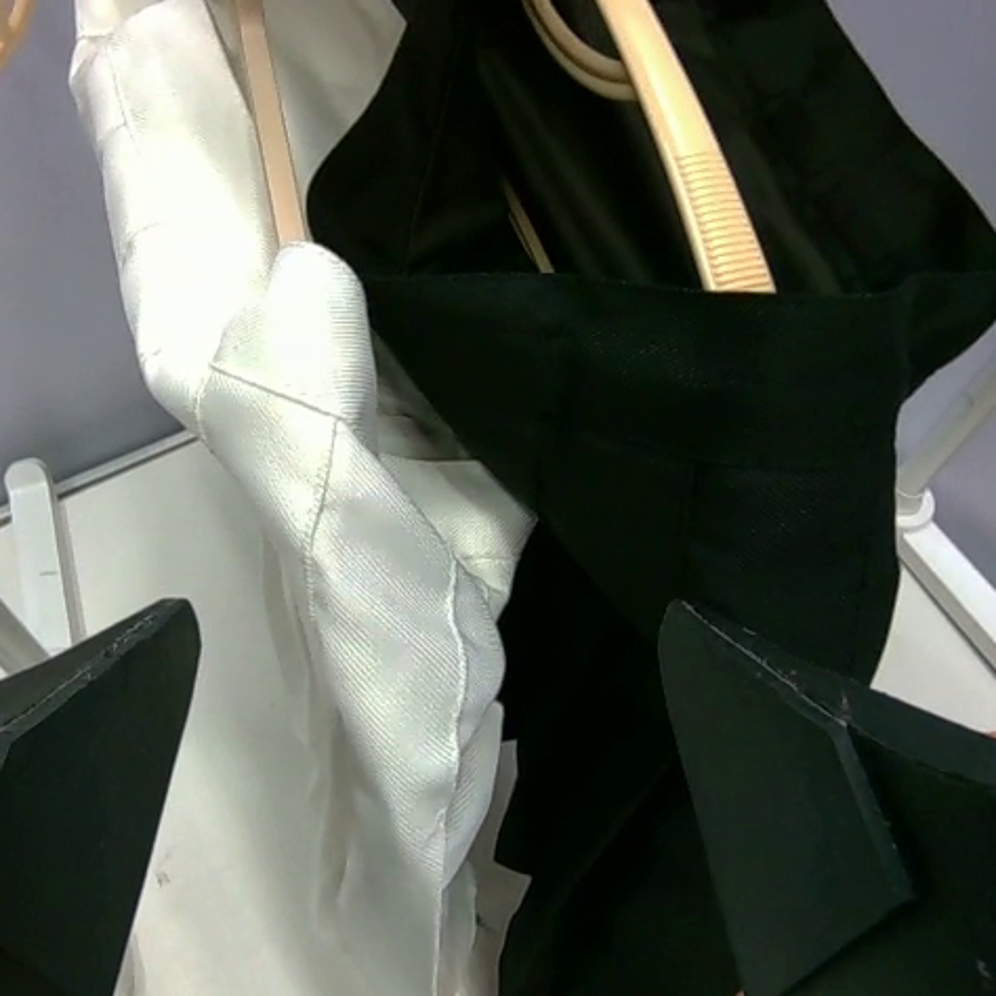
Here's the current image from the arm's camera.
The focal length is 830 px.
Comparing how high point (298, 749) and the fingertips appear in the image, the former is lower.
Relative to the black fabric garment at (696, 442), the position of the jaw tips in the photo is lower.
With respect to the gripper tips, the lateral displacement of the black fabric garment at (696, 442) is 5.5 centimeters right.
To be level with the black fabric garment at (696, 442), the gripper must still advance 3.1 centimeters.
